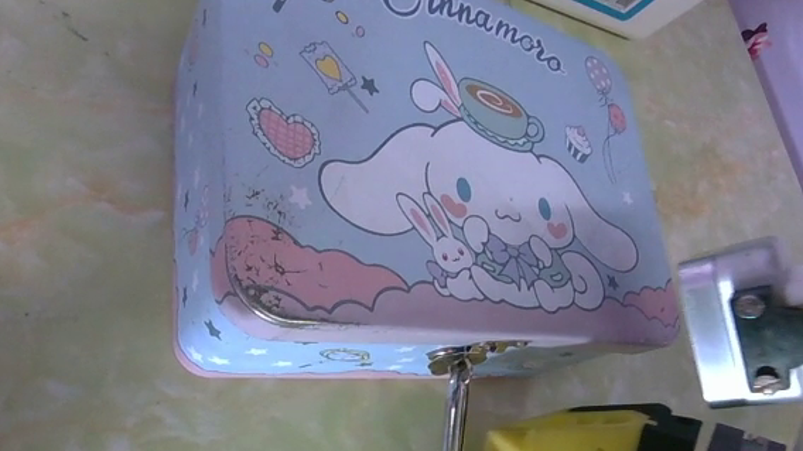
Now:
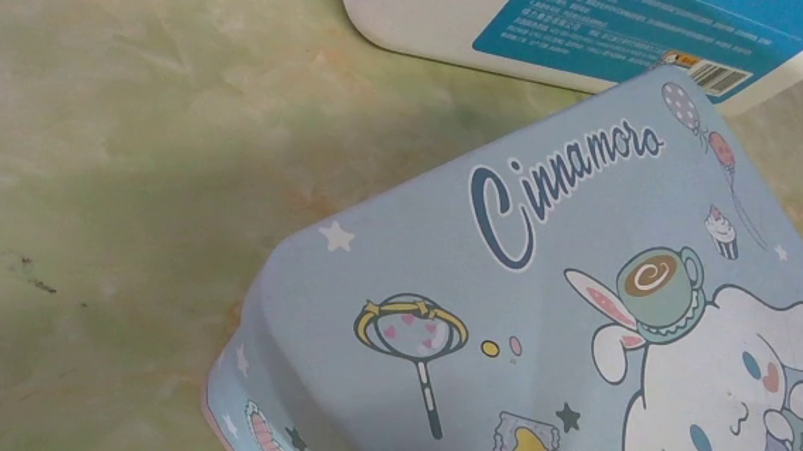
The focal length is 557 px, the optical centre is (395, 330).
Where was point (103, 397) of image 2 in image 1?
[120, 116]
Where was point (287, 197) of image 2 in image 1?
hidden
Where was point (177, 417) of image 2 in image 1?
[171, 142]
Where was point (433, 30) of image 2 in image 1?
out of view
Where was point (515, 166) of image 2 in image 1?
out of view
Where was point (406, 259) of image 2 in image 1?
out of view
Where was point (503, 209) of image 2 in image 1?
out of view
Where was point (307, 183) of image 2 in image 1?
hidden
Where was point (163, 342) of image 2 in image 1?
[163, 92]
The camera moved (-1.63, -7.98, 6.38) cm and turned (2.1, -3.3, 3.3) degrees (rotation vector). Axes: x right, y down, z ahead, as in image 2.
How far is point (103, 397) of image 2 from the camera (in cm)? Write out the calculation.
Match in image 1: (120, 116)
Lens distortion: small
Without the rotation = (120, 116) rotated by (-2.1, 3.3, -3.3) degrees = (151, 159)
Shift in y = 159 - 397 = -238 px
Pixels from centre = 159 - 330 = -171 px
Depth = (focal length * move down - pixels from centre * move ahead) / shift = (557 * (-7.98) - (-171) * 6.38) / (-238) = (-4444.86 - (-1090.98)) / (-238) = -3353.88 / (-238) = 14.1 cm
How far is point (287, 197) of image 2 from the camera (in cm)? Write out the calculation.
Match in image 1: hidden, so can't triangulate
Depth: about 18.3 cm
